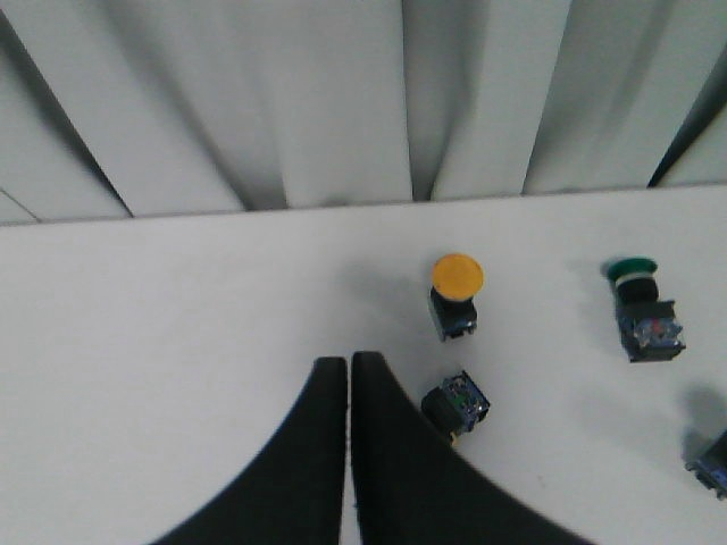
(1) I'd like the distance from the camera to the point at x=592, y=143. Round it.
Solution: It's about 48 cm away.
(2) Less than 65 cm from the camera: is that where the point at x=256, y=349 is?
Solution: yes
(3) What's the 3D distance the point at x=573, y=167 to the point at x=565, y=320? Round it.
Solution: Best guess: 14 cm.
